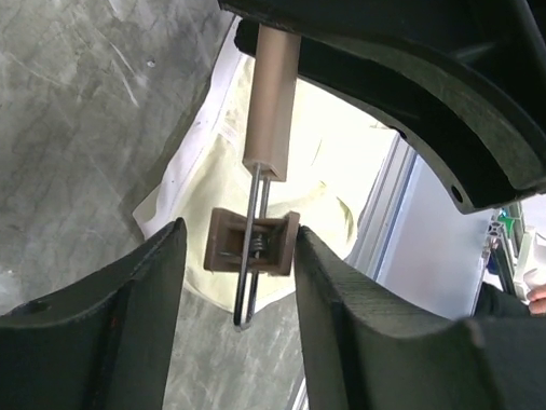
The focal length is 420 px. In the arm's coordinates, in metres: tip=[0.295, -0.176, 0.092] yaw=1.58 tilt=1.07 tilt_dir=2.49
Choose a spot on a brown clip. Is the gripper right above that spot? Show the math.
Brown clip: at (273, 236)
Going straight down, the gripper lands at: (239, 233)
Error right in the picture ~ 0.006 m
Error up in the picture ~ 0.000 m
Picture right, in the arm's axes = (cos(yaw), sin(yaw)) = (cos(1.58), sin(1.58)) = (-0.009, 1.000)
Picture up, in the arm's axes = (-sin(yaw), cos(yaw)) = (-1.000, -0.009)
Move = error right * picture right + error up * picture up = 0.006 * (-0.009, 1.000) + 0.000 * (-1.000, -0.009) = (0.000, 0.006) m
Target = tip + move = (0.295, -0.176) + (0.000, 0.006) = (0.295, -0.170) m
Length of the move = sqrt(0.000**2 + 0.006**2) = 0.006 m
Lined up (within 0.02 m)? 0.006 < 0.02, so yes
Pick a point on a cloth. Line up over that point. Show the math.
Cloth: at (340, 145)
Going straight down, the gripper lands at: (239, 233)
Error right in the picture ~ 0.201 m
Error up in the picture ~ 0.026 m
Picture right, in the arm's axes = (cos(yaw), sin(yaw)) = (cos(1.58), sin(1.58)) = (-0.009, 1.000)
Picture up, in the arm's axes = (-sin(yaw), cos(yaw)) = (-1.000, -0.009)
Move = error right * picture right + error up * picture up = 0.201 * (-0.009, 1.000) + 0.026 * (-1.000, -0.009) = (-0.028, 0.201) m
Target = tip + move = (0.295, -0.176) + (-0.028, 0.201) = (0.267, 0.025) m
Length of the move = sqrt((-0.028)**2 + 0.201**2) = 0.203 m
Lined up to begin with (within 0.02 m)? 0.203 >= 0.02, so no
